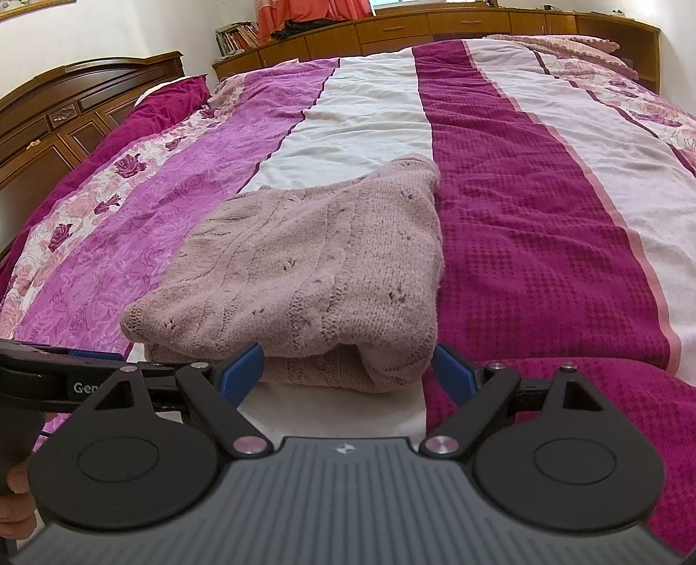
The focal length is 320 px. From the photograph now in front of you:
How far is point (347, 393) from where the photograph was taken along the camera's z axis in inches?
7.16

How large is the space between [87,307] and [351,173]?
400 millimetres

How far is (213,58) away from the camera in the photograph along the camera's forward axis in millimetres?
2160

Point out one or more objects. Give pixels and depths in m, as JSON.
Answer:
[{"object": "sweater", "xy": [312, 278], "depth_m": 0.177}]

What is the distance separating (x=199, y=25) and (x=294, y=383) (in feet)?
9.742

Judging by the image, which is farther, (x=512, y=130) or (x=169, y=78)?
(x=169, y=78)

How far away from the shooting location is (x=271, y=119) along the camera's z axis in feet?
2.694

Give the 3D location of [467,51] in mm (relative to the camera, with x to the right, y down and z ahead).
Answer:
(389, -709, 823)

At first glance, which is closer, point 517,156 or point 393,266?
point 393,266

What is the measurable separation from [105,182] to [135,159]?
15.1cm

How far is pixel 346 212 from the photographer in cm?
22.0

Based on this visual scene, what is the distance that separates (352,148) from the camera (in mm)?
479

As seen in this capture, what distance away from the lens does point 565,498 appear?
0.114 feet

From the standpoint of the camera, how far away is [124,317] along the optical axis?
0.190 metres

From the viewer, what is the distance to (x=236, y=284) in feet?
0.708

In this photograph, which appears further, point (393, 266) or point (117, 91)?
point (117, 91)

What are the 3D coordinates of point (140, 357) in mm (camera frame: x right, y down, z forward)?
(-189, 79, 247)

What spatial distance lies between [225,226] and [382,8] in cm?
282.8
